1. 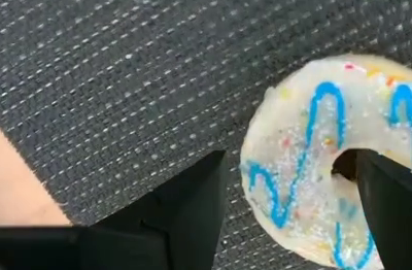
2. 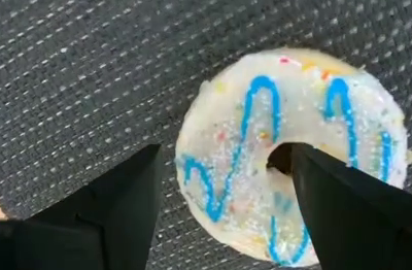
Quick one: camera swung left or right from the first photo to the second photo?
right
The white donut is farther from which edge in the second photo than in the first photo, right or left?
right
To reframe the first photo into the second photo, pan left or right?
right
